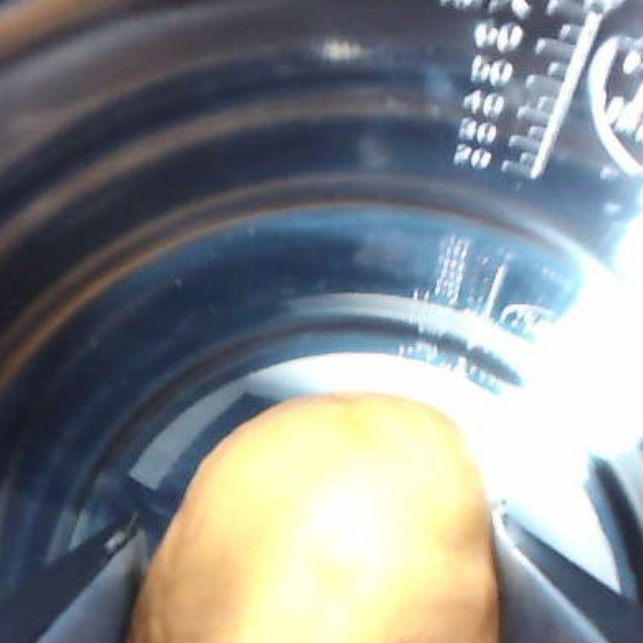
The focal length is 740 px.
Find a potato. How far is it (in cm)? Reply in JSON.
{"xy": [318, 575], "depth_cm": 10.1}
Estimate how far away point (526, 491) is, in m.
0.18
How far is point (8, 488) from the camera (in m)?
0.16
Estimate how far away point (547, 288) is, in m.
0.15
